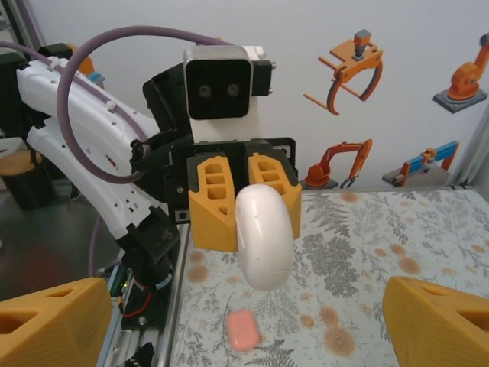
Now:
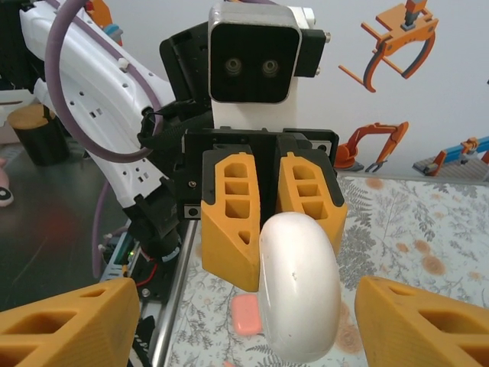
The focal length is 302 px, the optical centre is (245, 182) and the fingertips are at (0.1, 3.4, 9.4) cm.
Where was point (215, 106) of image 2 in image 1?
[194, 125]
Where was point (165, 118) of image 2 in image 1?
[151, 147]
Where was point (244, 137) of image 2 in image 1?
[218, 147]
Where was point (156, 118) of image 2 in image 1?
[143, 148]
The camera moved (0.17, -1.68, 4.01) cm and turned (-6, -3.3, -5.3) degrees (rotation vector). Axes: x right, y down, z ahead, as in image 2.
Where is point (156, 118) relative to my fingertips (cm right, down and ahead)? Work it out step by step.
Same point in image 1: (143, 148)
Lens distortion: small, but the point shifts too little to triangulate reliably
Depth by eye ≈ 27.5 cm
Right of the camera = (x − centre x) × depth / focal length = (156 − 245) × 27.5 / 302 = -8.1 cm
Down from the camera = (y − centre y) × depth / focal length = (118 − 182) × 27.5 / 302 = -5.8 cm
From the fingertips = (right, down, depth) − fingertips = (-8.1, -5.8, 27.5) − (0.1, 3.4, 9.4) = (-8.2, -9.2, 18.1) cm
Would closing now pinch that exact spot? no
